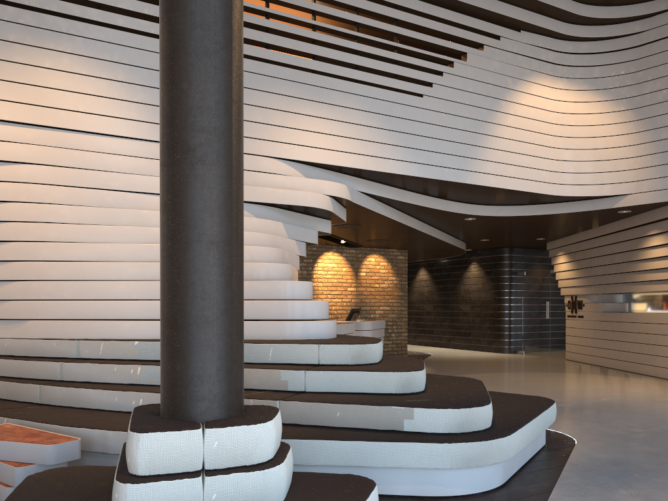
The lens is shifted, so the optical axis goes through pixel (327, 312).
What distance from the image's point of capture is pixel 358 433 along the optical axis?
3757 millimetres

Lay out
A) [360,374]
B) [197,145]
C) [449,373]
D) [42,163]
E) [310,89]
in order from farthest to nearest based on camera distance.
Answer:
[449,373]
[310,89]
[42,163]
[360,374]
[197,145]

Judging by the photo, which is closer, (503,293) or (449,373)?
(449,373)

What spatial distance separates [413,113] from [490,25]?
1.99m

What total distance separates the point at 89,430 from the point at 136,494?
77.9 inches

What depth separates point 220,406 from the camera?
8.22 ft

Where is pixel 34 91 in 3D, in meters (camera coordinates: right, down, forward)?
(-2.70, -2.04, 5.31)

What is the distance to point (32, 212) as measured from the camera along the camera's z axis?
5312 mm

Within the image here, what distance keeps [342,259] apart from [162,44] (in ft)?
33.7

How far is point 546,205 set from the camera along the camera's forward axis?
30.8 ft

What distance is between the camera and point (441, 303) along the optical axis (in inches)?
654

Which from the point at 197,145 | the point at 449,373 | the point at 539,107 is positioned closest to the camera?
the point at 197,145

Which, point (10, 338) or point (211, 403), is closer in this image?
point (211, 403)

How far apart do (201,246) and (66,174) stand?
3.69m

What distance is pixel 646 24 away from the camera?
8.37m

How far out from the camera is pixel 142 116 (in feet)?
19.0

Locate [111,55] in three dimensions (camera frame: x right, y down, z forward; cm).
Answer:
(-211, -252, 563)

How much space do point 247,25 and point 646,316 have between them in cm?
803

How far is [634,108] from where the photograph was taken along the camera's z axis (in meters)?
8.57

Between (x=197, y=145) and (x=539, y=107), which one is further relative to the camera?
(x=539, y=107)

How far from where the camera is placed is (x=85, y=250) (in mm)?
5365

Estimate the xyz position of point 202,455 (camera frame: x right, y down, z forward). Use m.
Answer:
(-0.50, 0.57, 2.32)

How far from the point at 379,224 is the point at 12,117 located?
18.0 ft
